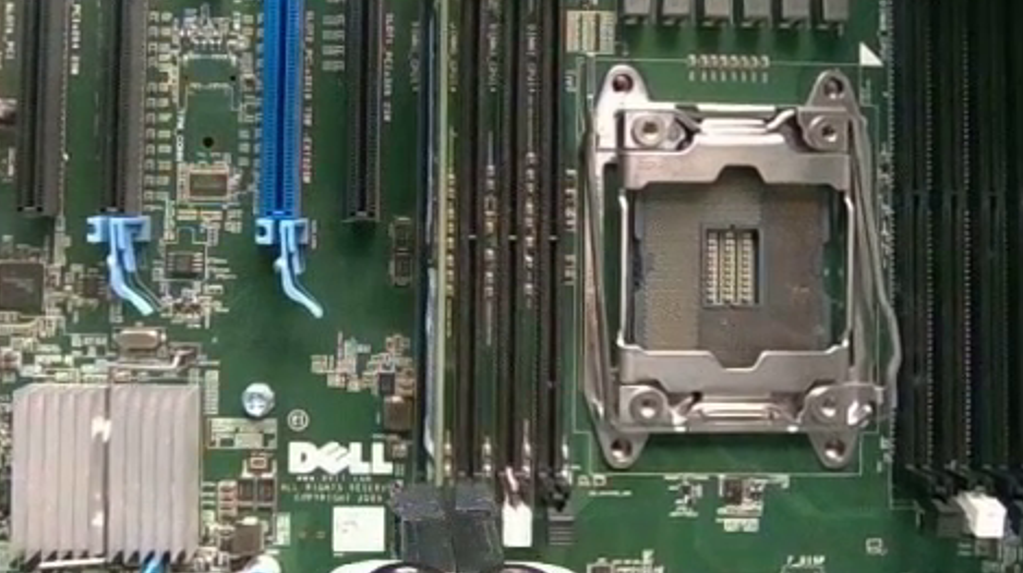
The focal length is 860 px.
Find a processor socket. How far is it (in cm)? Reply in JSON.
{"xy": [731, 260], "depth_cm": 22.2}
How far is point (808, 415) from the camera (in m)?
0.218
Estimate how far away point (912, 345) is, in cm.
22.0
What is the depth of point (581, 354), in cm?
22.1
